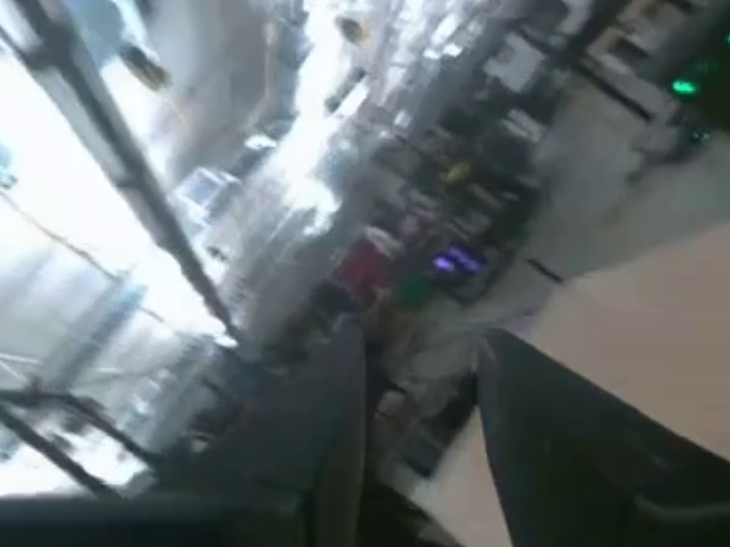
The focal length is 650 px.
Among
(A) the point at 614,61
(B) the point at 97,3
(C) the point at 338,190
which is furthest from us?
(C) the point at 338,190

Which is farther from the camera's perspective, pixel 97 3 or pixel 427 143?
pixel 427 143

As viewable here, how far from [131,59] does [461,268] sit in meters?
2.349

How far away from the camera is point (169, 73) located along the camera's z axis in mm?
3576

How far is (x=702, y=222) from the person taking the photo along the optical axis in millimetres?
2990

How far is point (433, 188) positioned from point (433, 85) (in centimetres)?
65.9

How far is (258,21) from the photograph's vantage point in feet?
12.920

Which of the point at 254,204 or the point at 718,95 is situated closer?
the point at 718,95

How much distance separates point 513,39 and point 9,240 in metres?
3.115

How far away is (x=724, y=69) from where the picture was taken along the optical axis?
3142 mm

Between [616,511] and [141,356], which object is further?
[141,356]

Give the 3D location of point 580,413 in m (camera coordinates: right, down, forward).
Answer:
(0.025, 0.016, 0.077)

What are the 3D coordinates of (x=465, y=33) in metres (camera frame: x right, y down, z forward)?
(0.633, -1.512, 4.031)

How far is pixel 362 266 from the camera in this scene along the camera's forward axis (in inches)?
169.88

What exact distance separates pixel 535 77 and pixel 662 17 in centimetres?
80.6

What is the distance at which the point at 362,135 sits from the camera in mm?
4250

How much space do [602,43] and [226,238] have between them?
8.583ft

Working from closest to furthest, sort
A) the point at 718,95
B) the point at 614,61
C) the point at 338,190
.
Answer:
the point at 718,95, the point at 614,61, the point at 338,190

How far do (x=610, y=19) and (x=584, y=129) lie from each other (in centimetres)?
68.6

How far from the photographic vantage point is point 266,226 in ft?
14.051

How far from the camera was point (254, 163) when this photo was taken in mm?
4253

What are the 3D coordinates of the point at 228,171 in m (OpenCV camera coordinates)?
(-0.892, -0.668, 4.258)

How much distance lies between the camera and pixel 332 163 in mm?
4277
